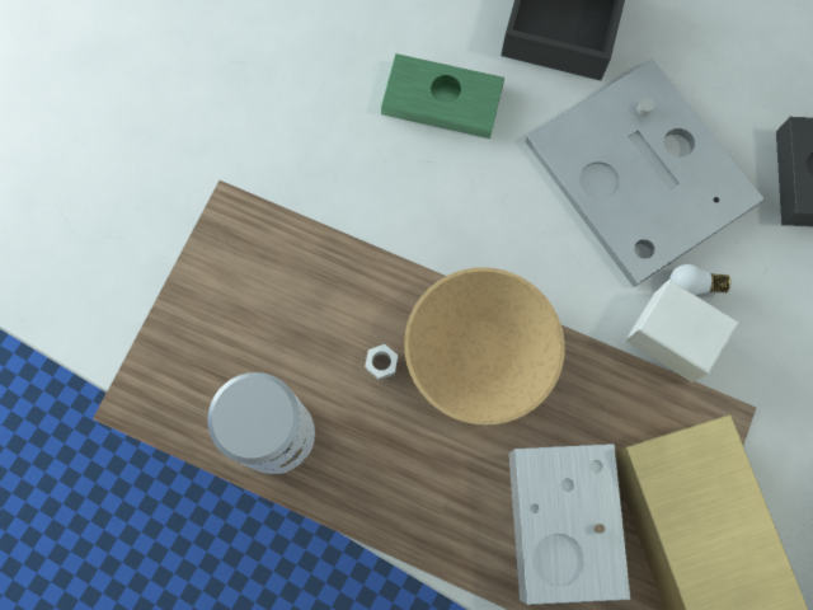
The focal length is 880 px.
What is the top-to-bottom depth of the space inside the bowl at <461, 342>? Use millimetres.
34
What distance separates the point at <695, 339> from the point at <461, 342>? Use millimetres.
194
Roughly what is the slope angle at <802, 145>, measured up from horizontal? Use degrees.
0
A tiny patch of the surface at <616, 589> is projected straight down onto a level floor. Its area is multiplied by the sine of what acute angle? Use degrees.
90
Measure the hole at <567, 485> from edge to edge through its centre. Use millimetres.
10
